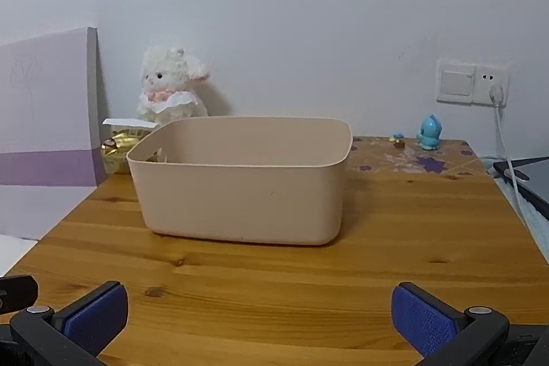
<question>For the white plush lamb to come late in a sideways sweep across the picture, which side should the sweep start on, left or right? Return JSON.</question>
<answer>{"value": "right"}</answer>
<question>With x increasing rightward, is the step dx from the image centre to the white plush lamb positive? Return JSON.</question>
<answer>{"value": "no"}</answer>
